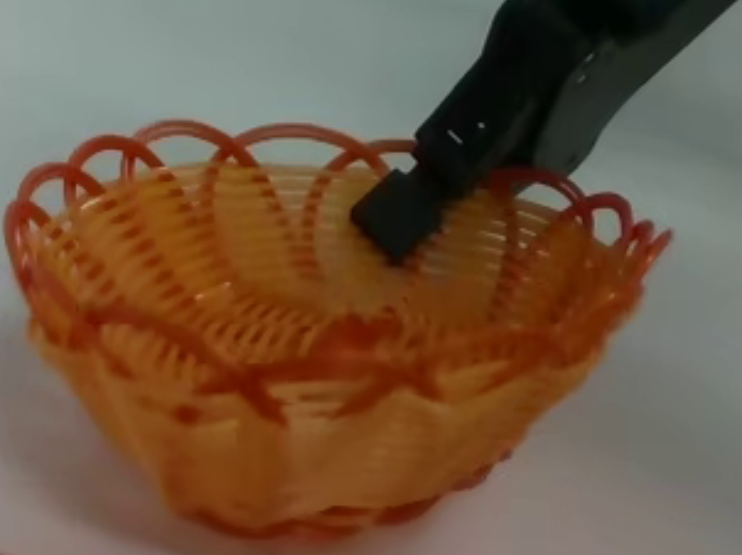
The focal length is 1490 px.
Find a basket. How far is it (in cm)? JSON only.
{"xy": [300, 386], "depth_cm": 27.4}
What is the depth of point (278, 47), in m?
0.563
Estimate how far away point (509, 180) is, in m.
0.378
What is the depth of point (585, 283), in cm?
34.6
